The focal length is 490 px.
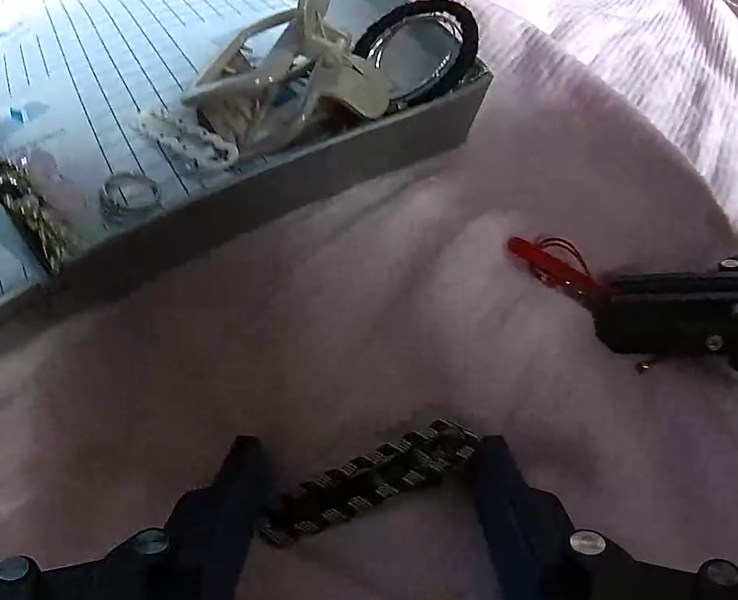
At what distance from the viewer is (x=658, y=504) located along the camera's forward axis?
0.304 feet

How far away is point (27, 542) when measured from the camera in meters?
0.075

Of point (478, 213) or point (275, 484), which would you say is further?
point (478, 213)

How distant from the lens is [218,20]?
186 mm

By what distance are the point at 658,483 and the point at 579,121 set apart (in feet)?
0.474

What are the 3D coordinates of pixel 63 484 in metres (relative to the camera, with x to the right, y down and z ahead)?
(-0.066, 0.039, 0.084)

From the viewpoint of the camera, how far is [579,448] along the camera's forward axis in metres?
0.102

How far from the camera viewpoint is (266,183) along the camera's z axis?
114mm

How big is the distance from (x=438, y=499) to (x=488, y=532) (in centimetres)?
1.4

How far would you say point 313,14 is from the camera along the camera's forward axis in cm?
12.1

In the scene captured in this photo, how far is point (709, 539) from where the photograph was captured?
3.38 inches

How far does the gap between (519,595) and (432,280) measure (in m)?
0.079

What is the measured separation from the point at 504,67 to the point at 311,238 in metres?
0.137

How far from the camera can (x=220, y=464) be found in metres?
0.094

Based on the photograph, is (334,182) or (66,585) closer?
(66,585)

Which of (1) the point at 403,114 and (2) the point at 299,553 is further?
(1) the point at 403,114

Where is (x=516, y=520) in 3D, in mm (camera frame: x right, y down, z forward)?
(26, 39, 77)

